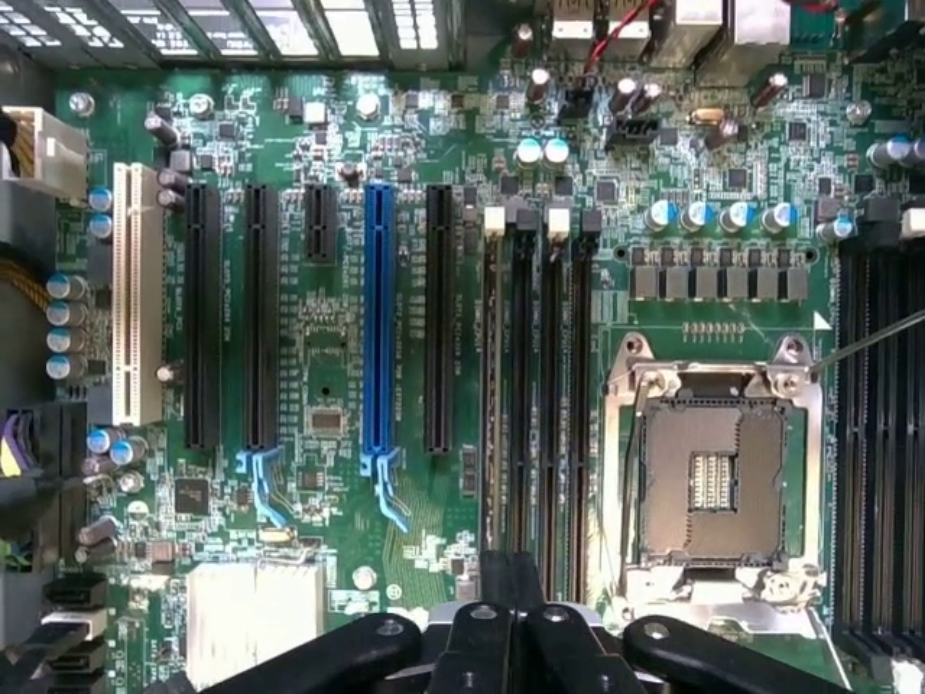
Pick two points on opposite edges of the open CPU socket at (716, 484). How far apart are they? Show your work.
True span ≈ 7.9 cm
Endpoints: (598, 482), (820, 486)
Apparent span = √((820 − 598)² + (486 − 482)²) = 222 px
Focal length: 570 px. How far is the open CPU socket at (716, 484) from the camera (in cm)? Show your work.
Depth = focal length × true span ÷ apparent span = 570 × 7.9 ÷ 222 = 20.3 cm
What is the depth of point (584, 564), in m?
0.20
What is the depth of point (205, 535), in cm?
20.1
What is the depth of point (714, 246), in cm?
19.9
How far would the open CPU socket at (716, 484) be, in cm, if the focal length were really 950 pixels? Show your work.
Depth = focal length × true span ÷ apparent span = 950 × 7.9 ÷ 222 = 33.8 cm
